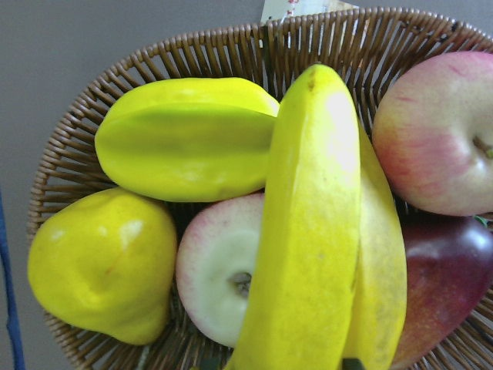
Seen from the camera, does reaching the pink apple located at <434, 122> from its left put the hand between the rounded yellow fruit located at <103, 253> and the pink apple?
[A] yes
[B] no
[A]
Tap the rounded yellow fruit located at <103, 253> on its side nearest the pink apple. Does it scoot left or right as the camera sees it?
[A] left
[B] right
[A]
Scrolling through this picture from its lower end, which of the rounded yellow fruit located at <103, 253> or the pink apple do you come across first?
[A] the rounded yellow fruit
[B] the pink apple
[A]
